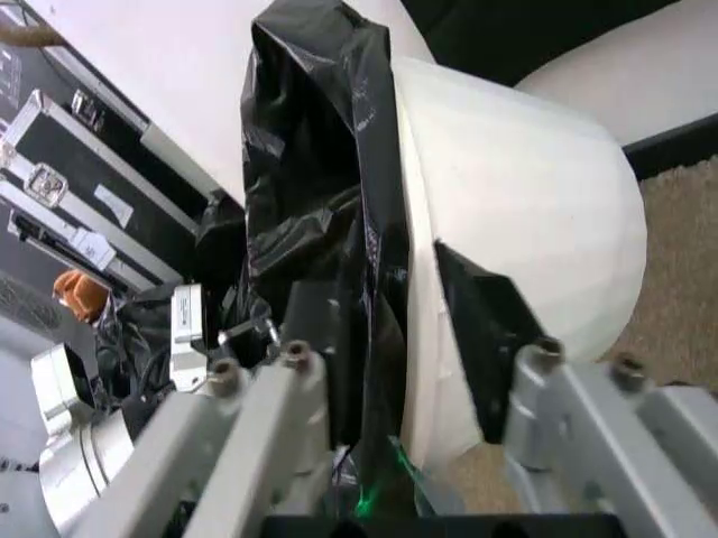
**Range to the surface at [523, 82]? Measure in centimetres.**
47.8

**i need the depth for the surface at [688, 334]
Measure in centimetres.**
41.4

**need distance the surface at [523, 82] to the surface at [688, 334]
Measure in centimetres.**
29.8

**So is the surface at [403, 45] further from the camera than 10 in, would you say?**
yes

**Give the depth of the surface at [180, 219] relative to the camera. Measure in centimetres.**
123.2

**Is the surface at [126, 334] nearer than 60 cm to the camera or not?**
no

